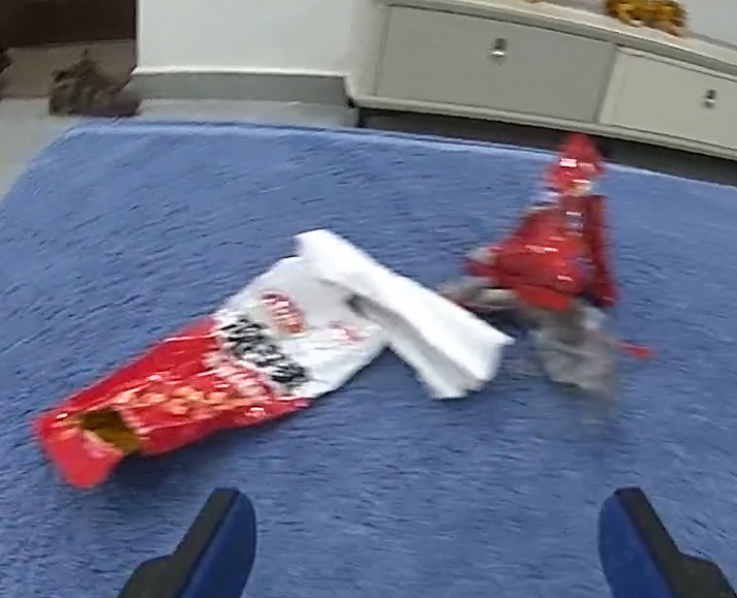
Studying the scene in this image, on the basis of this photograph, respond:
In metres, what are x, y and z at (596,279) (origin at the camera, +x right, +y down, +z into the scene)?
(0.119, -0.011, 0.318)

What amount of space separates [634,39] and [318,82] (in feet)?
2.825

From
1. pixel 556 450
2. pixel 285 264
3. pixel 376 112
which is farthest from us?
pixel 376 112

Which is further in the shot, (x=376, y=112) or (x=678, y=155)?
(x=678, y=155)

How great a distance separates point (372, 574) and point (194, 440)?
81 millimetres

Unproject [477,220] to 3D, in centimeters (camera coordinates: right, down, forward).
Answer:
(6.7, -4.9, 38.9)

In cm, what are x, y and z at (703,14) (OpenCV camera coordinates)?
(100.7, -89.8, 162.5)

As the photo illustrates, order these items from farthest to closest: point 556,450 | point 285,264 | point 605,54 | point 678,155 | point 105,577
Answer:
point 678,155 → point 605,54 → point 285,264 → point 556,450 → point 105,577

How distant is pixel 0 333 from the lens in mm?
263

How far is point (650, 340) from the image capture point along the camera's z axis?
316 mm

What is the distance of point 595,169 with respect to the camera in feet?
0.994

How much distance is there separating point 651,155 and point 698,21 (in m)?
0.476

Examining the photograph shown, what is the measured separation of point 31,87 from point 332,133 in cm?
176.5

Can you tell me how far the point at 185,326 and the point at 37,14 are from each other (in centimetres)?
239.8

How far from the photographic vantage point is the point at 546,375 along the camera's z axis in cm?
28.5

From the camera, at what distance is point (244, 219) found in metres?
0.357

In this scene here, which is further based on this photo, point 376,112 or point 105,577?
point 376,112

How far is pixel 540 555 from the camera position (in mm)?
209

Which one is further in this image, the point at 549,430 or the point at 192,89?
the point at 192,89

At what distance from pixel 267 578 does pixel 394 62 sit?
54.15 inches

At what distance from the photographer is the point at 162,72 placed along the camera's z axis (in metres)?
1.667

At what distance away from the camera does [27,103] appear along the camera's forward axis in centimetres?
166.7

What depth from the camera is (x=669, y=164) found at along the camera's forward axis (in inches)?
67.92
